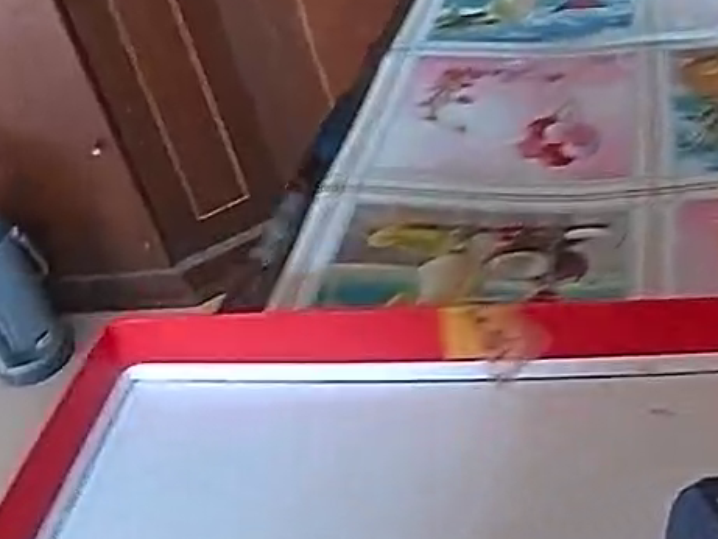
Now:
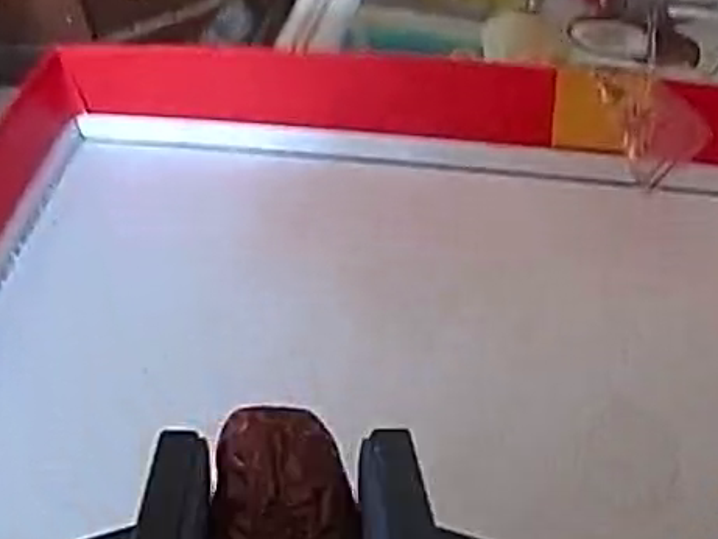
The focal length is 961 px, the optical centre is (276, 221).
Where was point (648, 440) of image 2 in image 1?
out of view
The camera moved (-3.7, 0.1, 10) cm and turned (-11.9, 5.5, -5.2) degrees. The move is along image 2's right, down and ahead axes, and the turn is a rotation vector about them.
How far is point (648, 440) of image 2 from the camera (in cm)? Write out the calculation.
Match in image 1: out of view, so can't triangulate
Depth by eye ≈ 15.9 cm
